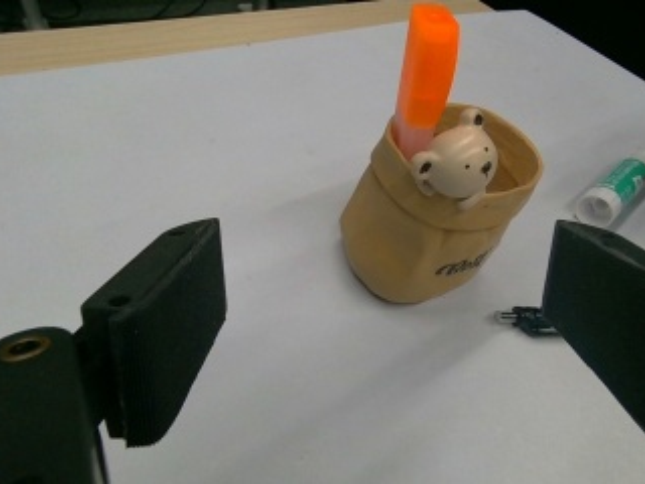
the pouch at x=434, y=232 depth estimate = 7 inches.
the spot at x=458, y=238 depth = 7 inches.
sensor-to-spot at x=45, y=59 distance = 14 inches.
the spot at x=535, y=259 z-depth = 10 inches.
depth of the spot at x=635, y=186 = 11 inches.
measured depth of the spot at x=31, y=87 = 12 inches.
the spot at x=130, y=186 z distance from camera = 10 inches.
